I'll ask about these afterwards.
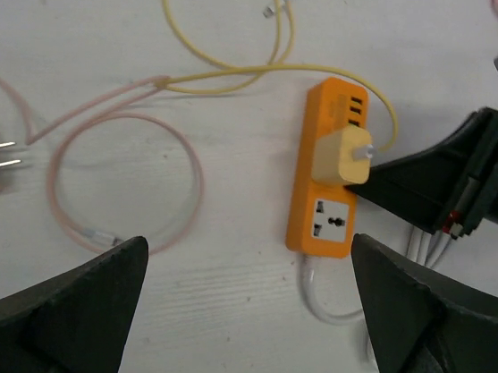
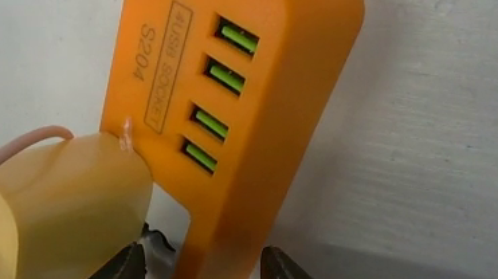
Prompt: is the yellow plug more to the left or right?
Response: left

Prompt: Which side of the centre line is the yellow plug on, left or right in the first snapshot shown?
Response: right

